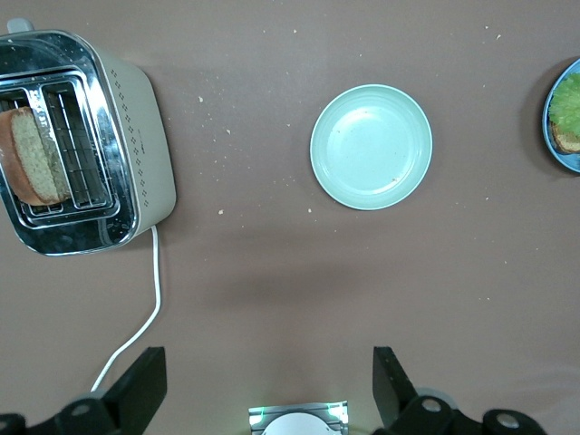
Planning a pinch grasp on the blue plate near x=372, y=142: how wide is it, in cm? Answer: approx. 19.7cm
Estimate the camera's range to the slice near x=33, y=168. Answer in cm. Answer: approx. 36.3cm
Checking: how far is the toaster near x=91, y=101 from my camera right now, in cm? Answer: approx. 38.2cm
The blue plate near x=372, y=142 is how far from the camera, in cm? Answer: approx. 57.5cm
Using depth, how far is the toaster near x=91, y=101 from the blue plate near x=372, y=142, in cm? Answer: approx. 40.0cm
